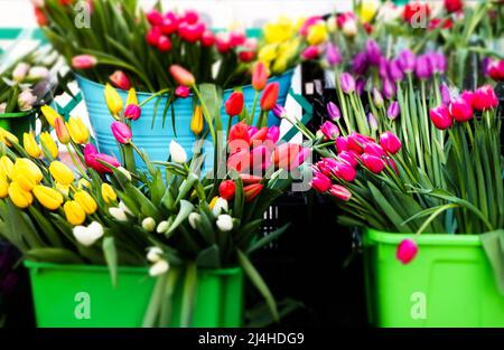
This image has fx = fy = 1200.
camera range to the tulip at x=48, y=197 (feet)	6
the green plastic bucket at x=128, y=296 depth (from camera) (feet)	6
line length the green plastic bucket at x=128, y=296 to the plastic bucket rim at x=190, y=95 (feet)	3
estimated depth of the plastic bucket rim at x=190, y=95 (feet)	9
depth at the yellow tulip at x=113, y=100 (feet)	7
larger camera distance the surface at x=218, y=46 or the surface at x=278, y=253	surface at x=218, y=46
